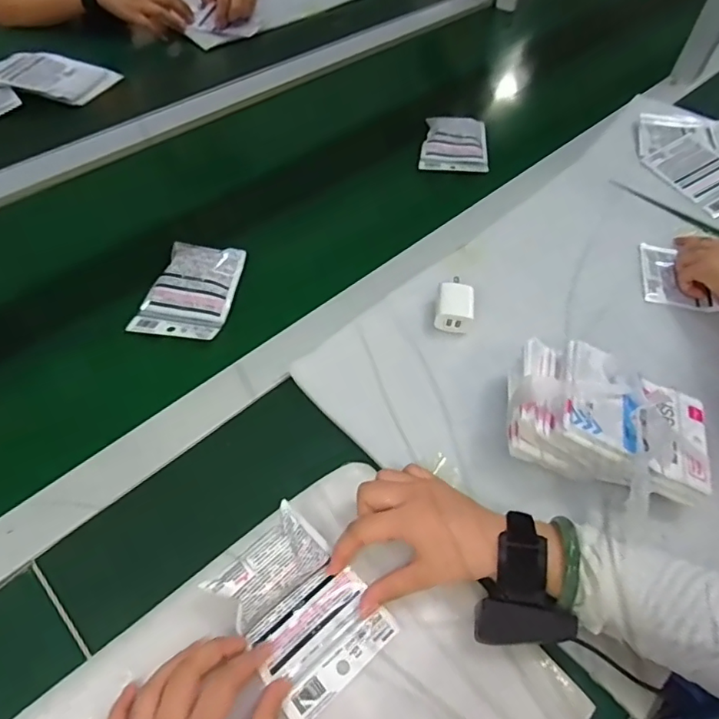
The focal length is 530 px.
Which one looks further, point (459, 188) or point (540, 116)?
point (540, 116)

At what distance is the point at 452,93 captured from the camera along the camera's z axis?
4.649ft

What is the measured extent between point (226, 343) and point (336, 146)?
342mm

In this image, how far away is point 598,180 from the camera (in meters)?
0.73

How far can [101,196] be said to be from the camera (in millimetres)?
785

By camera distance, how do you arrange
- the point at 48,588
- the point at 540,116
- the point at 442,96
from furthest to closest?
the point at 540,116
the point at 442,96
the point at 48,588

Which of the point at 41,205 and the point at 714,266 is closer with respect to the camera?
the point at 714,266

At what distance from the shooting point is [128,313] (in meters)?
0.59

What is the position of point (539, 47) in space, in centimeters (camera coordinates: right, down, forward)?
(55.3, -95.7, 161.5)

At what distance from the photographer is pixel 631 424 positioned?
448mm

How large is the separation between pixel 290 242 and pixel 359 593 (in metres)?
0.55

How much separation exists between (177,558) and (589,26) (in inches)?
64.59

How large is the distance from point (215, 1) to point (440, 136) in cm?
49.8

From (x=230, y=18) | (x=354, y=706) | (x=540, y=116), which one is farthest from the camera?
(x=540, y=116)

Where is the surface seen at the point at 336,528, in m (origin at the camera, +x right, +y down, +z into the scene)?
(-0.019, 0.140, 0.442)

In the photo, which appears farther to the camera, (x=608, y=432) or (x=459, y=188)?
(x=459, y=188)

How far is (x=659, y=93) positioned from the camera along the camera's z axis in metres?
0.96

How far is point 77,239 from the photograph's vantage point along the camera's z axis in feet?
2.56

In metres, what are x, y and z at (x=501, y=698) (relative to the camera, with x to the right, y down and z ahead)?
(0.103, 0.247, 0.384)

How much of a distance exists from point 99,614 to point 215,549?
9.4 centimetres

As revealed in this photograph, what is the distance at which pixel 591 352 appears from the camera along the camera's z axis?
0.48 metres

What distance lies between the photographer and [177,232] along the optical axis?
823 mm

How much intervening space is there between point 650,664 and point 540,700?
3.51 inches
